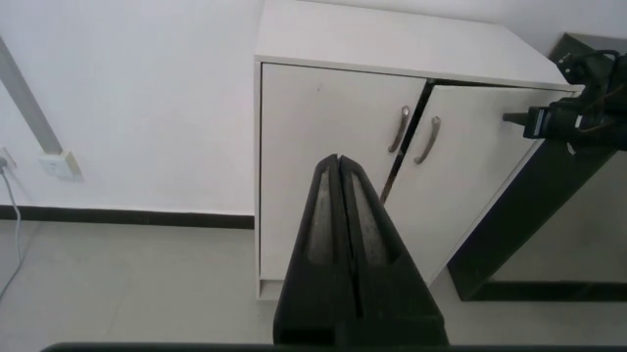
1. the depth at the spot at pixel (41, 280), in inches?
Around 41.9 inches.
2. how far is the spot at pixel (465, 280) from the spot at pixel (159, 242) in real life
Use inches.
~45.0 inches
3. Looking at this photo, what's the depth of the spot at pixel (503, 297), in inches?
Approximately 47.6 inches.
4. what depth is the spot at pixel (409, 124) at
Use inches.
I'd say 23.9 inches.
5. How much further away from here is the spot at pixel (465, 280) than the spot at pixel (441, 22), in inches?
Approximately 16.6 inches.
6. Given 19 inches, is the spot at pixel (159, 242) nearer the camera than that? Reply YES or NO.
NO
